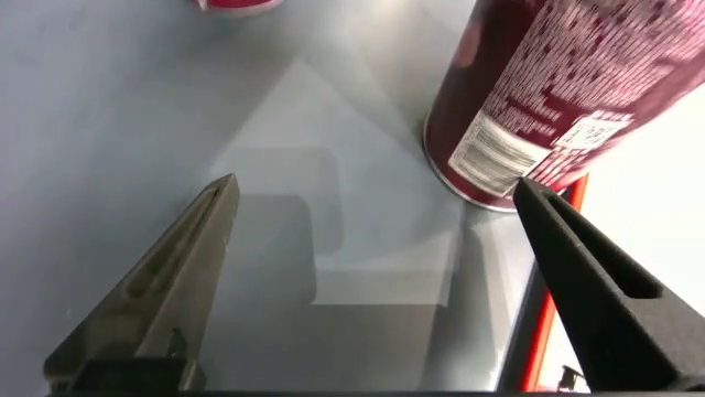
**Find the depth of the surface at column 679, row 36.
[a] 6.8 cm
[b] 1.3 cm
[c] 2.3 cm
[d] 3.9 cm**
a

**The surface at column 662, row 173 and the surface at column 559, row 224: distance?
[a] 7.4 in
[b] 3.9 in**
b

